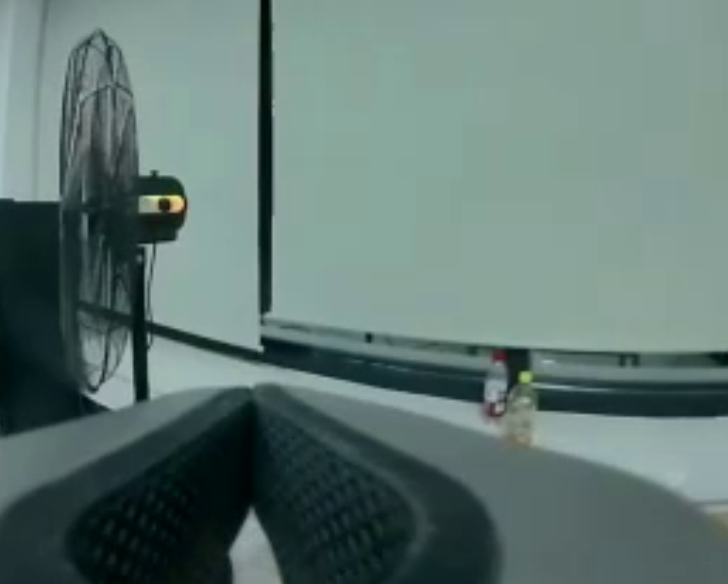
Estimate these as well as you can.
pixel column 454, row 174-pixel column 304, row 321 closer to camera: Pixel column 454, row 174
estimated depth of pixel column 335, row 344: 6 ft
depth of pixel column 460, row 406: 5 ft
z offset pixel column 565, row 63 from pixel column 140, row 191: 1 ft
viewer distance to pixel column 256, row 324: 5 ft
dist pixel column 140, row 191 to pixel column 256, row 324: 3 ft
